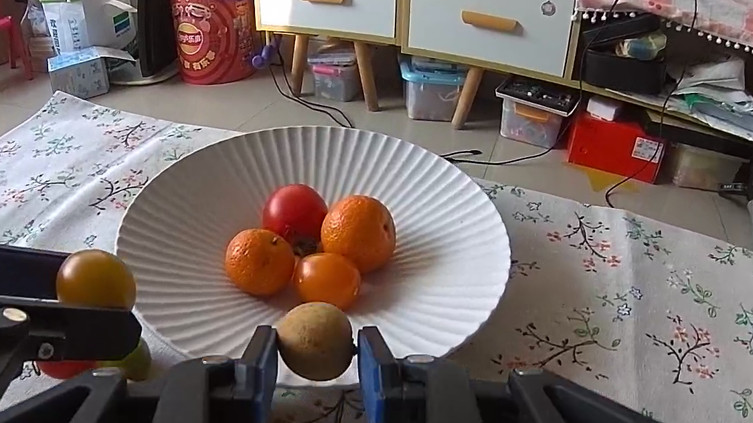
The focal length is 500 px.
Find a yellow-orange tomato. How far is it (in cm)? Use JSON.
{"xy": [325, 277], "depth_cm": 24.7}
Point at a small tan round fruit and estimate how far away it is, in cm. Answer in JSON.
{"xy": [318, 349], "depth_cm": 13.3}
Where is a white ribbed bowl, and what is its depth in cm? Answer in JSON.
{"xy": [440, 287], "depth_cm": 24.8}
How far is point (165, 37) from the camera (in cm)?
139.8
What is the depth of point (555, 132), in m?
1.047
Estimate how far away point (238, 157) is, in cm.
32.7
